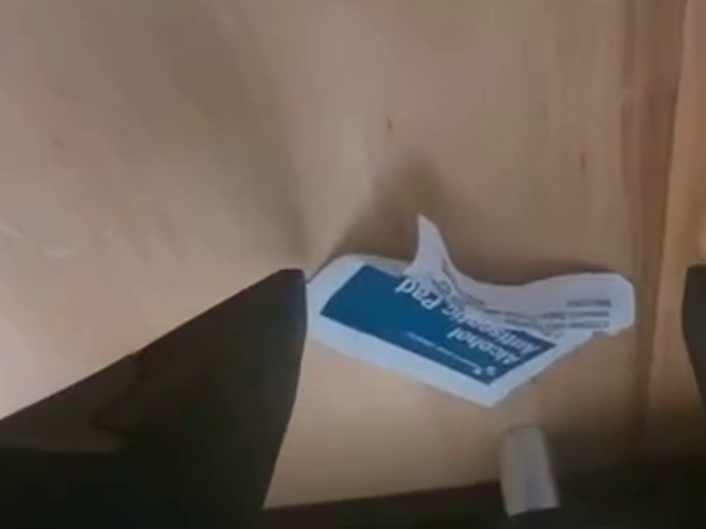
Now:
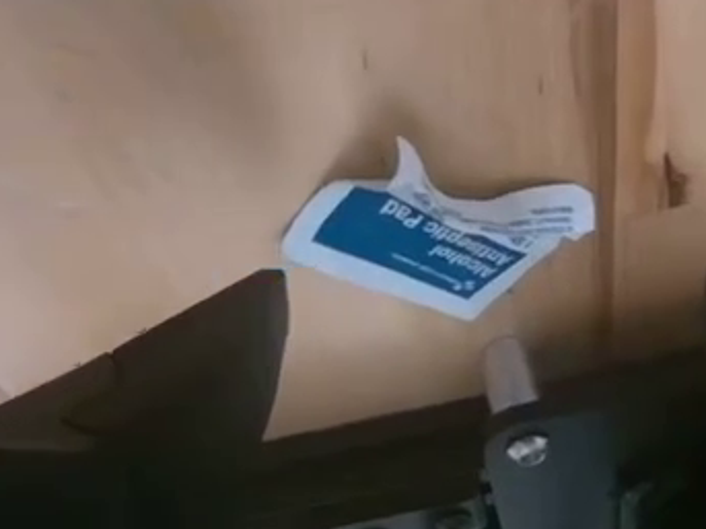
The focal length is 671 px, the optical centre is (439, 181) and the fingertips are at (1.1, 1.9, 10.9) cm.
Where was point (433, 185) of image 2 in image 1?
[456, 268]
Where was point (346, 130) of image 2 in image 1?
[363, 198]
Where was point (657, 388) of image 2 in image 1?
[693, 505]
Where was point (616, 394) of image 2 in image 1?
[645, 513]
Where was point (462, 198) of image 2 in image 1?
[487, 282]
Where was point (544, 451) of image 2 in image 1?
out of view
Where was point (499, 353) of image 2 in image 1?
[517, 442]
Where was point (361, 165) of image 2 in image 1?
[376, 239]
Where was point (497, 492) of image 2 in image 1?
out of view
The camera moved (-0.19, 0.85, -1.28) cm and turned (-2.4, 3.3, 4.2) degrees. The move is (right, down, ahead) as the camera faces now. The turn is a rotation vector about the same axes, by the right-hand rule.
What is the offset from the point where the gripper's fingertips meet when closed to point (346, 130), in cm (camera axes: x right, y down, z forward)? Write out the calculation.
In image 1: (363, 198)
Lens distortion: small
With the camera's turn undone = (363, 198) rotated by (2.4, -3.3, -4.2) degrees = (324, 177)
Disparity in y = 177 - 130 = 47 px
Pixels from centre = 177 - 181 = -4 px
Depth = (focal length * move down - pixels from centre * move ahead) / disparity = (671 * 0.85 - (-4) * (-1.28)) / 47 = (570.35 - 5.12) / 47 = 565.23 / 47 = 12.0 cm
Right of the camera = (x - centre x) * depth / focal length = (346 - 439) * 12.0 / 671 = -1.7 cm
Down from the camera = (y - centre y) * depth / focal length = (130 - 181) * 12.0 / 671 = -0.9 cm
From the fingertips = (right, down, depth) - fingertips = (-1.7, -0.9, 12.0) - (1.1, 1.9, 10.9) = (-2.8, -2.8, 1.1) cm
Between the fingers? no
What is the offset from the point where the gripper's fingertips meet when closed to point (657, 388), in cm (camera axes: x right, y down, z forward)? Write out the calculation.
In image 1: (693, 505)
Lens distortion: small
With the camera's turn undone = (693, 505) rotated by (2.4, -3.3, -4.2) degrees = (667, 448)
Disparity in y = 448 - 388 = 60 px
Pixels from centre = 448 - 181 = 267 px
Depth = (focal length * move down - pixels from centre * move ahead) / disparity = (671 * 0.85 - 267 * (-1.28)) / 60 = (570.35 - (-341.76)) / 60 = 912.11 / 60 = 15.2 cm
Right of the camera = (x - centre x) * depth / focal length = (657 - 439) * 15.2 / 671 = 4.9 cm
Down from the camera = (y - centre y) * depth / focal length = (388 - 181) * 15.2 / 671 = 4.7 cm
From the fingertips = (right, down, depth) - fingertips = (4.9, 4.7, 15.2) - (1.1, 1.9, 10.9) = (3.8, 2.8, 4.3) cm
Between the fingers? no
